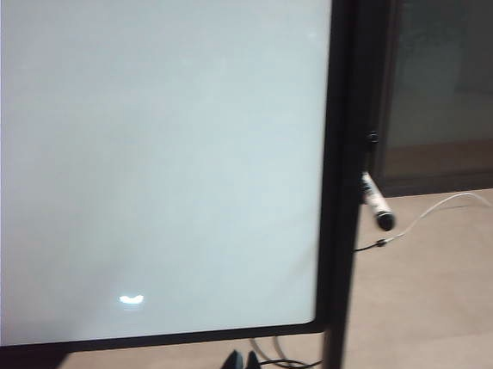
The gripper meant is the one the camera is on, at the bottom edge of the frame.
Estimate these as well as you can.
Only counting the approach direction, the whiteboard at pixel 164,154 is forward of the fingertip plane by 0.25 m.
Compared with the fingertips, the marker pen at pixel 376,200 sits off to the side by 0.09 m to the right.
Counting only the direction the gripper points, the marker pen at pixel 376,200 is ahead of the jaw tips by 0.24 m.
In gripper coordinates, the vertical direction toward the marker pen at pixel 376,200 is down.
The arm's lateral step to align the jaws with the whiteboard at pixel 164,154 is 0.10 m to the left.
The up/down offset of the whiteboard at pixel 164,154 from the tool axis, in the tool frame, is 0.06 m down.
